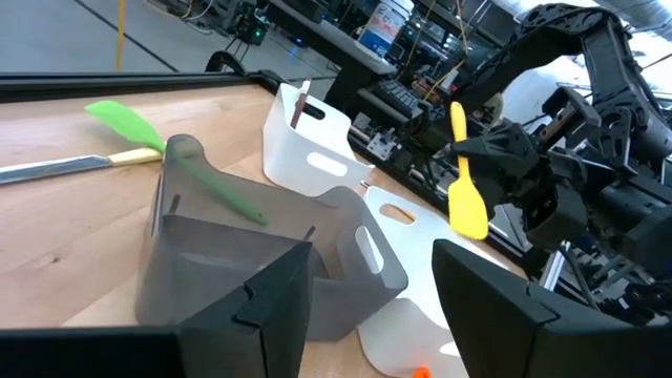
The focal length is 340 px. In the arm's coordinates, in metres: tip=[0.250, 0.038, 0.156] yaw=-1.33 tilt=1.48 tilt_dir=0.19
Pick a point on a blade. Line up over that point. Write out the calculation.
Blade: at (468, 205)
Spot straight below the gripper: below the image
Gap right in the image ≈ 0.151 m
Gap up in the image ≈ 0.209 m
Image right, in the arm's axes = (cos(yaw), sin(yaw)) = (cos(-1.33), sin(-1.33)) = (0.238, -0.971)
Image up, in the arm's axes = (-sin(yaw), cos(yaw)) = (0.971, 0.238)
Move = gap right × image right + gap up × image up = 0.151 × (0.238, -0.971) + 0.209 × (0.971, 0.238) = (0.239, -0.097) m
New position = tip + move = (0.250, 0.038) + (0.239, -0.097) = (0.489, -0.059) m
Length of the move = √(0.239² + (-0.097)²) = 0.258 m
Lined up to begin with (within 0.02 m)? 0.258 ≥ 0.02, so no
